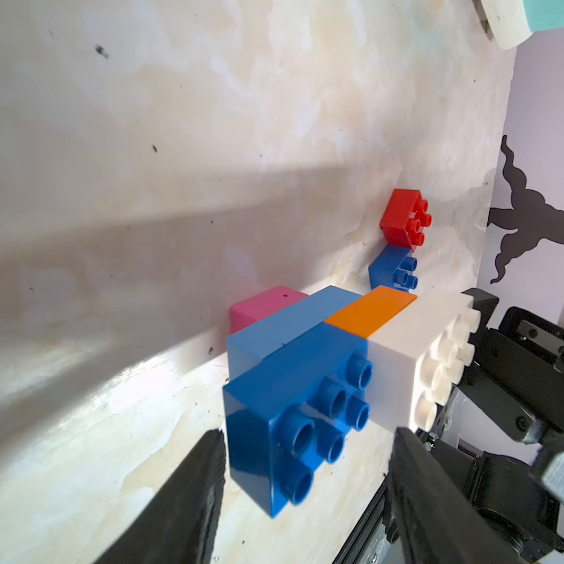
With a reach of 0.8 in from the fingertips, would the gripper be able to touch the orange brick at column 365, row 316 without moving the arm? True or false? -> false
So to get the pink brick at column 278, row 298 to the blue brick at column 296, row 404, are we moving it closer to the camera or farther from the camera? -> closer
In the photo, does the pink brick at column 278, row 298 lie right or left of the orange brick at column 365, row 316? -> left
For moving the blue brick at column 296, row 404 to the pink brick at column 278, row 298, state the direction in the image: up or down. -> up
